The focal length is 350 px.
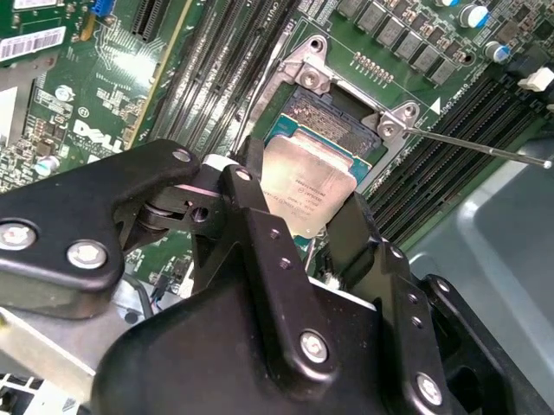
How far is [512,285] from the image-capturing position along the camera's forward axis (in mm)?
153

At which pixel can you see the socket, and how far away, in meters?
(328, 108), 0.165 meters

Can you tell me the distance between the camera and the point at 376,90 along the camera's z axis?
0.163 metres

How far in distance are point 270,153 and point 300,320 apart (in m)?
0.086

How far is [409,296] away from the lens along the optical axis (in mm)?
94

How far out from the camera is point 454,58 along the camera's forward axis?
153mm

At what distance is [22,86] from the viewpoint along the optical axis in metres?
0.161

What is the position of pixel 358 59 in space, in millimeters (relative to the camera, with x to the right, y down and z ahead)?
(38, -67, 155)

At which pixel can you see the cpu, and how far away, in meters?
[308,182], 0.146 meters

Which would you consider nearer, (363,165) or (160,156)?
(160,156)

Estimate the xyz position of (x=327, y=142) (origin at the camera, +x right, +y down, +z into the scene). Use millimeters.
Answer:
(22, -27, 144)

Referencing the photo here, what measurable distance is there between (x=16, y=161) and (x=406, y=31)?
21.2 cm

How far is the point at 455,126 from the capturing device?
0.171m

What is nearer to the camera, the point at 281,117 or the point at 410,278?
the point at 410,278

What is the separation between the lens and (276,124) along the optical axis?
0.448 ft

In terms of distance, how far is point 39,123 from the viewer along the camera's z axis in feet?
0.577

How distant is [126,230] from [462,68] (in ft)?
0.517

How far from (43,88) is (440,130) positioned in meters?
0.198

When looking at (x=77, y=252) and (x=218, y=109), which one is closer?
(x=77, y=252)
